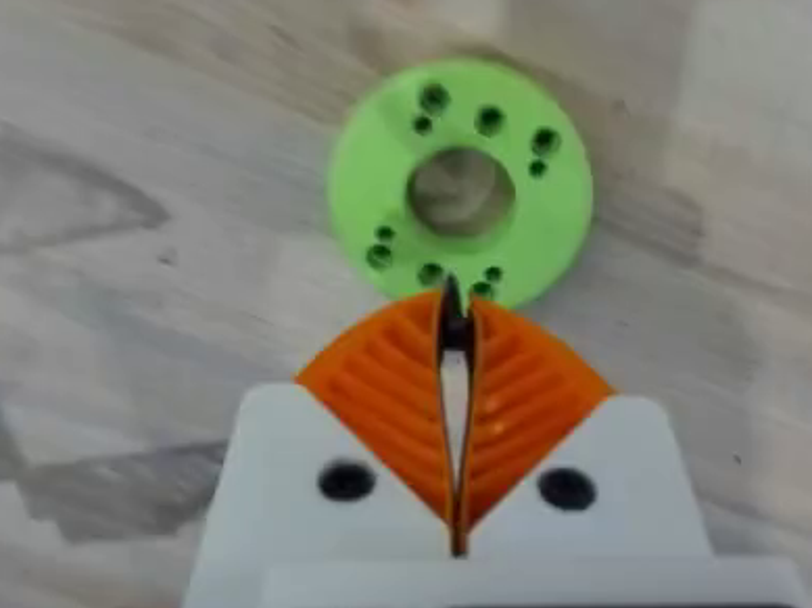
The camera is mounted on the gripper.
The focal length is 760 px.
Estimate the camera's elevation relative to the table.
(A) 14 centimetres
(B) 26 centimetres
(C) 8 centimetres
B
